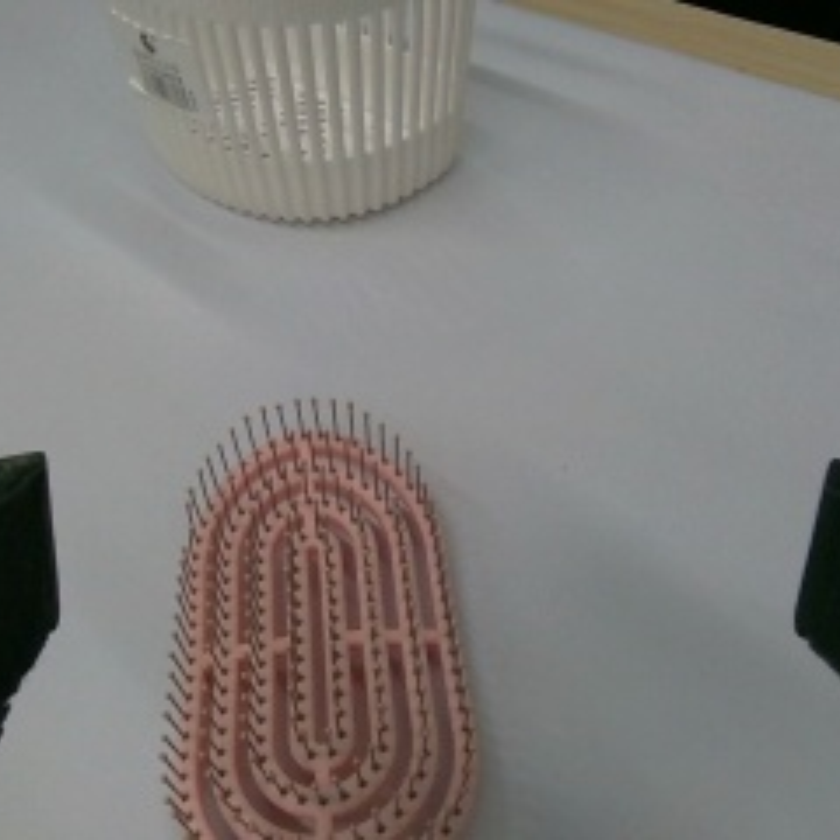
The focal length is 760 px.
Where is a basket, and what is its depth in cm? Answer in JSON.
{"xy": [299, 106], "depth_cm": 26.5}
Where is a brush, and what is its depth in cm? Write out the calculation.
Pixel: (327, 614)
Endpoints: (176, 619), (453, 619)
Span in pixels = 453 - 176 = 277 px
Actual span: about 7.4 cm
Depth = focal length * actual span / span in pixels = 760 * 7.4 / 277 = 20.3 cm
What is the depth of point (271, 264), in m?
0.296
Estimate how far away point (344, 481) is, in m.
0.216
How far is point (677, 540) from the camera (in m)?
0.211
